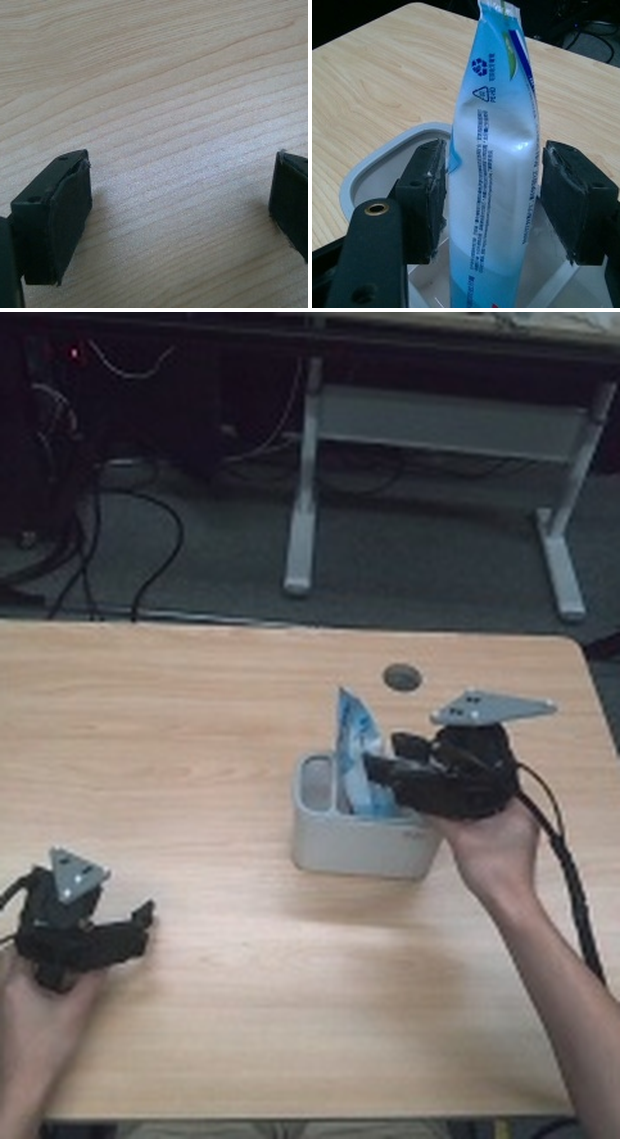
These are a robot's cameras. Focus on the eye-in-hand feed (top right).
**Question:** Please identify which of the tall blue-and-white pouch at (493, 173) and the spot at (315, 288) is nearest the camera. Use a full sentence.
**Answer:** Comparing the tall blue-and-white pouch at (493, 173) with the spot at (315, 288), the nearer to the camera is the spot at (315, 288).

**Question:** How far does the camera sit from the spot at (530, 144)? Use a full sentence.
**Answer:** The spot at (530, 144) appears at a camera distance of 0.113 m.

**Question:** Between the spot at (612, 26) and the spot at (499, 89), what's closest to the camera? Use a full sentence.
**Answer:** Of the spot at (499, 89) and the spot at (612, 26), the one nearer the lens is the spot at (499, 89).

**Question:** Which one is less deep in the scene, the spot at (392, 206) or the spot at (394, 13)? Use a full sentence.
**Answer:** The spot at (392, 206) and the spot at (394, 13) differ in depth, and the closer of them is the spot at (392, 206).

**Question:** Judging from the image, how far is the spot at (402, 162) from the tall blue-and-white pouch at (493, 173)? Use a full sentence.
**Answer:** The segment joining the spot at (402, 162) and the tall blue-and-white pouch at (493, 173) has a length of 0.070 m.

